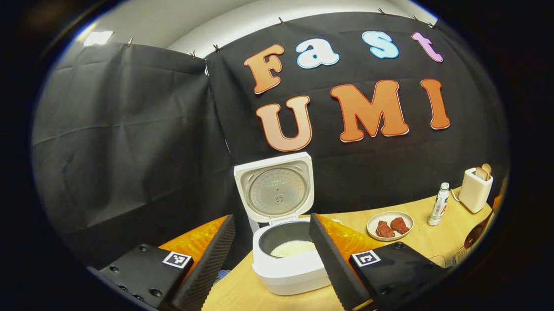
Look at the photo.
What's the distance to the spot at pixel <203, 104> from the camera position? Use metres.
0.927

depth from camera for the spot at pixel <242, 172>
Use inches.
17.3

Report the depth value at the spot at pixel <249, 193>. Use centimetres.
47.3

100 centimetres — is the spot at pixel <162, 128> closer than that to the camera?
yep

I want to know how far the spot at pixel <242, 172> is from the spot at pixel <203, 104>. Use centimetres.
76.3

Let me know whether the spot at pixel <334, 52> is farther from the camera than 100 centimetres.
nope

